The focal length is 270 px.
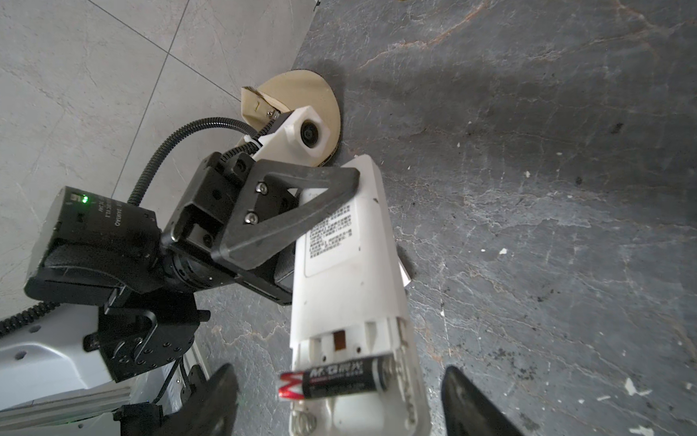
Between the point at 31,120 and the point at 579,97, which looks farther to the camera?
the point at 31,120

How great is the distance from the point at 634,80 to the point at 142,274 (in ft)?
1.312

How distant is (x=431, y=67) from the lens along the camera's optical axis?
340 millimetres

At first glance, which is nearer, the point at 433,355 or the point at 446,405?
the point at 446,405

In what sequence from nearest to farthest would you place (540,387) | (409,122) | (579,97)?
1. (540,387)
2. (579,97)
3. (409,122)

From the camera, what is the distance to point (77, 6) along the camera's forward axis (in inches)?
15.04

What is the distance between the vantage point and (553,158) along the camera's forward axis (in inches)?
9.51

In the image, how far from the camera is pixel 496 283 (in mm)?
244

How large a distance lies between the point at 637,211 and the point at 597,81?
10.8cm

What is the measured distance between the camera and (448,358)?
25.2cm

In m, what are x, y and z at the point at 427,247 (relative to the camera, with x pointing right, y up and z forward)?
(0.084, -0.031, 0.289)

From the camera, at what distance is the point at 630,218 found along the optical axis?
0.205 metres

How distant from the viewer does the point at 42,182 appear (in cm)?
42.2

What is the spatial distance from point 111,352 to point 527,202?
0.360 metres

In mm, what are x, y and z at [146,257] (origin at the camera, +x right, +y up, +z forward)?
(-145, -27, 186)

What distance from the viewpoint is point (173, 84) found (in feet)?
1.607

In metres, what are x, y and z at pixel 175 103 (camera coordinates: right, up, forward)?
(-0.331, 0.202, 0.503)

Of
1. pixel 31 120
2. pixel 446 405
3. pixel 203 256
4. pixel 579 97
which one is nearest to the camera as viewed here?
pixel 446 405

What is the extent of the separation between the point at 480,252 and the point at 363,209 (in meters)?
0.178

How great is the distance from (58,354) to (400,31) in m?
0.480

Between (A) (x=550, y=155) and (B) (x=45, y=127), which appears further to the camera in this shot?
(B) (x=45, y=127)

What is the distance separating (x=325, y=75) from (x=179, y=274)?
0.394 meters

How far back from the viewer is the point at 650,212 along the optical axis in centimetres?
20.0
